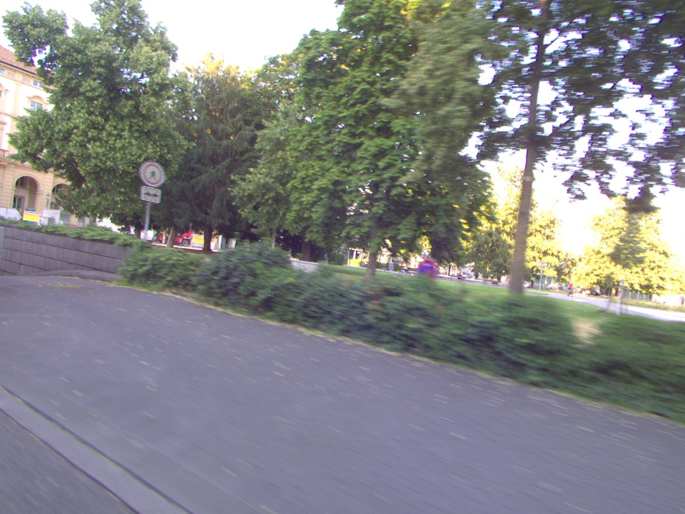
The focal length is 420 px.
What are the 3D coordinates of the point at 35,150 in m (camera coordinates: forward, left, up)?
(20.73, 14.35, 4.77)

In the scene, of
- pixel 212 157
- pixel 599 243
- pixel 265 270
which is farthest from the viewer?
pixel 599 243

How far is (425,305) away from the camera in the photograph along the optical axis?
6572mm

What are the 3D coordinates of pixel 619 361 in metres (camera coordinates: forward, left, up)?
(5.13, -3.50, -1.26)

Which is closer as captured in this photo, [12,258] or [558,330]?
[558,330]

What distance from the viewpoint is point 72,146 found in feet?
66.7

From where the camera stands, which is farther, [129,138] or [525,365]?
[129,138]

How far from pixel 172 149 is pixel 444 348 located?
73.5 ft

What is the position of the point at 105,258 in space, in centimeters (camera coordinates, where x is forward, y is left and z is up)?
(1267, 686, -4)

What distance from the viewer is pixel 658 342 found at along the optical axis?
5.60 m

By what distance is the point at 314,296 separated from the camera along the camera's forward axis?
25.4 feet

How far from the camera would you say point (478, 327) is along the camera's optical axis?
601cm

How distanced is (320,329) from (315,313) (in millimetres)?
327

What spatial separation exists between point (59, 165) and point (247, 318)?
850 inches

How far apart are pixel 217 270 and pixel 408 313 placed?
453 cm

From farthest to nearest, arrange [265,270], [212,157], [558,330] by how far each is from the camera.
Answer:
[212,157] → [265,270] → [558,330]

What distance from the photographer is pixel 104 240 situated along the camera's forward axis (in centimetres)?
1270

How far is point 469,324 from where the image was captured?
6086 mm

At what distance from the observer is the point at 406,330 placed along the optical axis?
257 inches

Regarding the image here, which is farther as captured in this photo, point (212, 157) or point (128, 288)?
point (212, 157)

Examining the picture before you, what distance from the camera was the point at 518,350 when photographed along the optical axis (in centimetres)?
568

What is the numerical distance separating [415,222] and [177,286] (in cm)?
947

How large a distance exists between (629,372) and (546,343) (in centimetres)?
100
